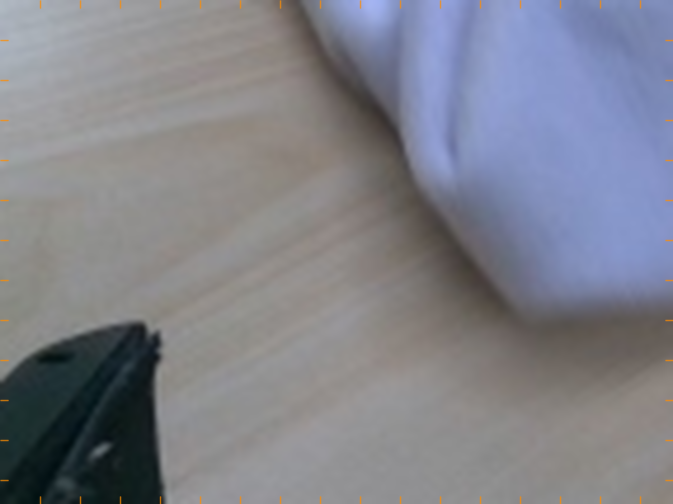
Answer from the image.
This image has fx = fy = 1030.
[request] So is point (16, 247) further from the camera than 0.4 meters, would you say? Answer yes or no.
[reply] No
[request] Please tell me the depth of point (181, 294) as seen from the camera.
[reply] Approximately 0.190 meters
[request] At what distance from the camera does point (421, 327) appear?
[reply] Approximately 0.194 meters
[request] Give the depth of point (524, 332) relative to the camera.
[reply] Approximately 0.198 meters
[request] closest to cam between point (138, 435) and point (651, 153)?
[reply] Point (138, 435)
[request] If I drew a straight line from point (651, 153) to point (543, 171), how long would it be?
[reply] Approximately 0.026 meters
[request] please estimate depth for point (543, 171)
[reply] Approximately 0.193 meters
